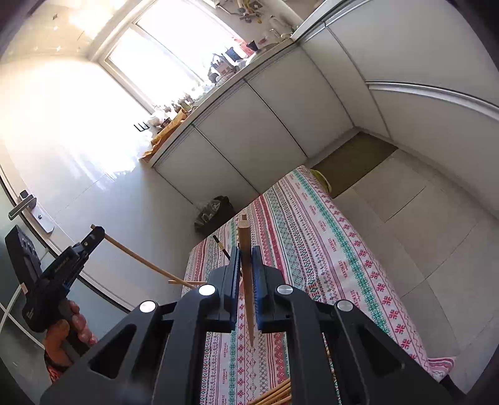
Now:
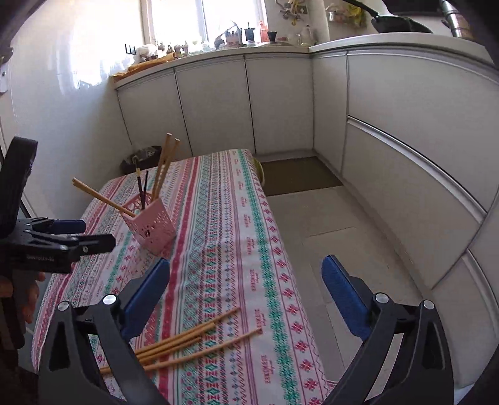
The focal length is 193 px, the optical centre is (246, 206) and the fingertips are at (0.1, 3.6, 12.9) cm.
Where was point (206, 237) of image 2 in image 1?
[304, 274]
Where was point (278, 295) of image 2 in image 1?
[379, 305]
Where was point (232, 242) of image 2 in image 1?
[328, 271]
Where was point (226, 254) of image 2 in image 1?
[326, 284]
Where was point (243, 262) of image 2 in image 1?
[342, 286]
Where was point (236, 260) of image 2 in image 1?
[336, 286]
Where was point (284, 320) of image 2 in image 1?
[388, 326]
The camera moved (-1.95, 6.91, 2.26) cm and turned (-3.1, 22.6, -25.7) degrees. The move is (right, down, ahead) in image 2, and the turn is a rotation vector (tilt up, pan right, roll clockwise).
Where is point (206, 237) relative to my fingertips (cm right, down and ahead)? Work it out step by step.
Same point in image 1: (304, 274)
Lens distortion: too large to triangulate
Depth ≈ 36.8 cm
Right of the camera ≈ -7.7 cm
Down from the camera ≈ 6.2 cm
Offset = (right, down, depth) − fingertips = (-7.7, 6.2, 36.8) − (0.1, 3.6, 12.9) = (-7.8, 2.6, 23.9) cm
Between the fingers? no
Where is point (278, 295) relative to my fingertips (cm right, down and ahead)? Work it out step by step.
Same point in image 1: (379, 305)
Lens distortion: too large to triangulate
Depth ≈ 25.3 cm
Right of the camera ≈ 4.6 cm
Down from the camera ≈ 12.8 cm
Offset = (right, down, depth) − fingertips = (4.6, 12.8, 25.3) − (0.1, 3.6, 12.9) = (4.5, 9.2, 12.4) cm
Between the fingers? no
